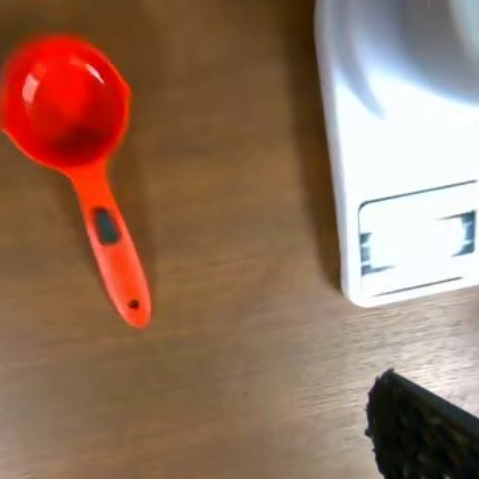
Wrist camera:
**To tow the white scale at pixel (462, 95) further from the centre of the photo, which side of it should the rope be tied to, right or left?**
Right

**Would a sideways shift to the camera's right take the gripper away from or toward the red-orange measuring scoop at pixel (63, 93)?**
Away from

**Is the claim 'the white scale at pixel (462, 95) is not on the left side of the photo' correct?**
Yes

